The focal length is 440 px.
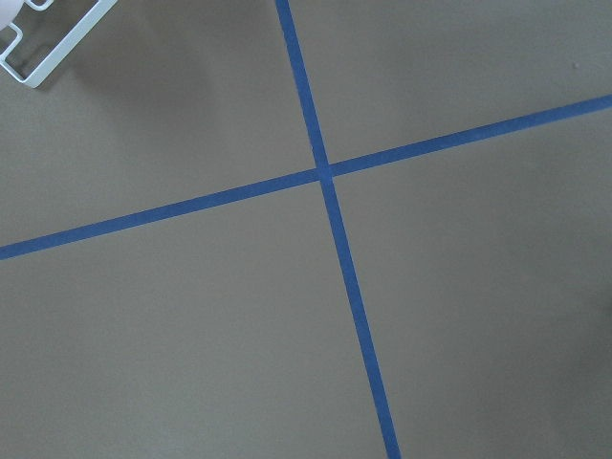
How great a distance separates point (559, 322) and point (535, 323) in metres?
0.018

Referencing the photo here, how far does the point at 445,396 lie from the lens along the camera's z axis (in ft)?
1.139

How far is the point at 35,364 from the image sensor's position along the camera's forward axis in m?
0.353

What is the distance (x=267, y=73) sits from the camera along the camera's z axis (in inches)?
13.53

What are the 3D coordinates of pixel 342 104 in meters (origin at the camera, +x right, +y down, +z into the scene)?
(0.028, -0.098, 0.343)

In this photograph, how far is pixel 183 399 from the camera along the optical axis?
0.351 m

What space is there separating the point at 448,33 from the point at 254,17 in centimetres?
14.9

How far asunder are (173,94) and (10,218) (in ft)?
0.534

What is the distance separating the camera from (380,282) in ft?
1.135

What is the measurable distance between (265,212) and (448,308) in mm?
160

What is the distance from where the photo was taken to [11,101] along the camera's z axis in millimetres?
348

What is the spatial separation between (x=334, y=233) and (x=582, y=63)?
0.230m

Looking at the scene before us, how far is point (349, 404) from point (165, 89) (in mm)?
285

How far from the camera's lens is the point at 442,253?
0.344 m

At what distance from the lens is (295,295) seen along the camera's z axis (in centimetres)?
34.7

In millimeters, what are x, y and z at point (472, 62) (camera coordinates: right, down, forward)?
(127, -130, 340)

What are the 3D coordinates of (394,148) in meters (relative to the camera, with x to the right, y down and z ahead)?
(0.068, -0.064, 0.343)

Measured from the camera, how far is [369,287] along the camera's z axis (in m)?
0.346
